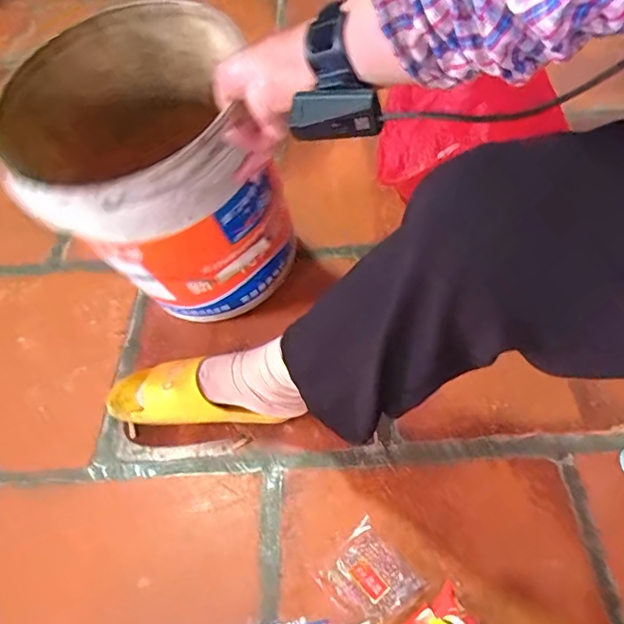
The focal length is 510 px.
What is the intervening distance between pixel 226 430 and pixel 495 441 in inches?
13.07

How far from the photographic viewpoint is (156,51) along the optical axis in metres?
0.66

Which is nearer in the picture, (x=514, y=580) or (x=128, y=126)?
(x=514, y=580)

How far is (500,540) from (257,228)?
0.45 meters

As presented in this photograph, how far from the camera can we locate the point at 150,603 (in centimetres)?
53.3

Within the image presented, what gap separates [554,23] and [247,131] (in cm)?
31.4

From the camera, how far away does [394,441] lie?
62.4cm

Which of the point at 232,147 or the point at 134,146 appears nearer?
the point at 232,147

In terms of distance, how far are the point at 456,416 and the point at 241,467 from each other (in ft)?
0.90

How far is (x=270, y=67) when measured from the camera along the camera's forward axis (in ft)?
1.47

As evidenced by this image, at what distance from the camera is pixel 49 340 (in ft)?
2.47

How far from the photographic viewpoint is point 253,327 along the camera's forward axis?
75.0cm

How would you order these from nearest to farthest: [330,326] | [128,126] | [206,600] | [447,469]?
1. [330,326]
2. [206,600]
3. [447,469]
4. [128,126]

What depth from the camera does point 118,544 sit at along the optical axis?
57.6cm

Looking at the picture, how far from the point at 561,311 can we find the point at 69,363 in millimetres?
644

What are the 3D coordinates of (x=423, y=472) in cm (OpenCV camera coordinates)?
(13.3, 19.0, 59.4)

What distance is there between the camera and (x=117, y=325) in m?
0.76

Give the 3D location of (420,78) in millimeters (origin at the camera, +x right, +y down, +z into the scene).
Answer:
(77, -165, 366)

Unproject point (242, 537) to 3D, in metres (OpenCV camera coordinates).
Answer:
(-0.078, 0.254, 0.572)

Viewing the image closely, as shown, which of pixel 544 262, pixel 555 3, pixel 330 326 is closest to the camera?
pixel 555 3

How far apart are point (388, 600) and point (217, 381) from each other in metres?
0.30

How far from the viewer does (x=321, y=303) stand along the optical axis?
502 millimetres

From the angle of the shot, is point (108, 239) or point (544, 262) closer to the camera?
point (544, 262)
